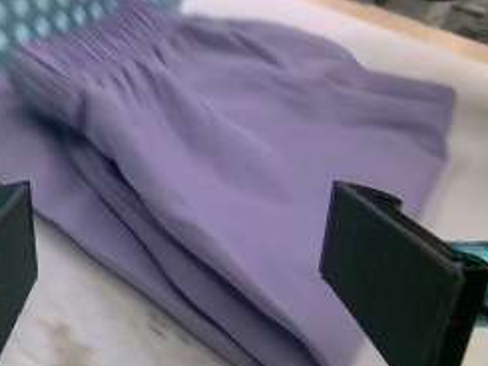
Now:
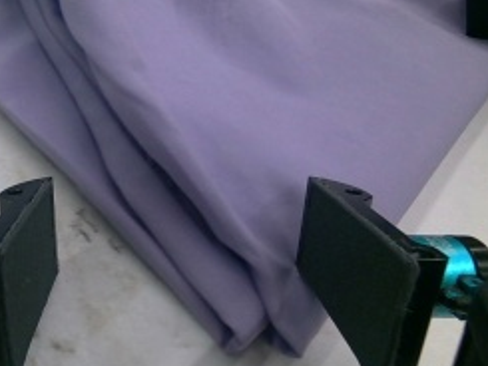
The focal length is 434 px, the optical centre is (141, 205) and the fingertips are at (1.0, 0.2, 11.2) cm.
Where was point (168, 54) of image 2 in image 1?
[197, 191]
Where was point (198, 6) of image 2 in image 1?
[210, 154]
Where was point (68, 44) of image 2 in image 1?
[123, 192]
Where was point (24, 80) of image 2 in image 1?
[94, 223]
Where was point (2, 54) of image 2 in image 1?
[74, 206]
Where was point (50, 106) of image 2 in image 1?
[119, 240]
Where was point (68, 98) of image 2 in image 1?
[129, 232]
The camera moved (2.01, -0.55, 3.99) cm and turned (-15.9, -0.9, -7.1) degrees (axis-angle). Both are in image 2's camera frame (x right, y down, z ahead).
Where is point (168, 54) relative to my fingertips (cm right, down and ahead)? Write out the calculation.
Same point in image 1: (197, 191)
Lens distortion: small
Without the rotation = (197, 191) rotated by (15.9, 0.9, 7.1) degrees = (216, 74)
Shift in x = 216 - 168 = 48 px
Pixels from centre = 216 - 141 = 75 px
Depth = (focal length * move right - pixels from centre * move ahead) / shift = (434 * 2.01 - 75 * 3.99) / 48 = (872.34 - 299.25) / 48 = 573.09 / 48 = 11.9 cm
Right of the camera = (x - centre x) * depth / focal length = (168 - 141) * 11.9 / 434 = 0.7 cm
Down from the camera = (y - centre y) * depth / focal length = (54 - 205) * 11.9 / 434 = -4.1 cm
Offset = (right, down, depth) - fingertips = (0.7, -4.1, 11.9) - (1.0, 0.2, 11.2) = (-0.3, -4.3, 0.7) cm
Is that point where the fingertips would close? no
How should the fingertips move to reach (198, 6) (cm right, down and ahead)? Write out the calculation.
Same point in image 1: (210, 154)
Lens distortion: small
Without the rotation = (210, 154) rotated by (15.9, 0.9, 7.1) degrees = (236, 35)
Shift in x = 236 - 198 = 38 px
Pixels from centre = 236 - 141 = 95 px
Depth = (focal length * move right - pixels from centre * move ahead) / shift = (434 * 2.01 - 95 * 3.99) / 38 = (872.34 - 379.05) / 38 = 493.29 / 38 = 13.0 cm
Right of the camera = (x - centre x) * depth / focal length = (198 - 141) * 13.0 / 434 = 1.7 cm
Down from the camera = (y - centre y) * depth / focal length = (6 - 205) * 13.0 / 434 = -6.0 cm
Offset = (right, down, depth) - fingertips = (1.7, -6.0, 13.0) - (1.0, 0.2, 11.2) = (0.7, -6.2, 1.8) cm
Is that point where the fingertips would close? no
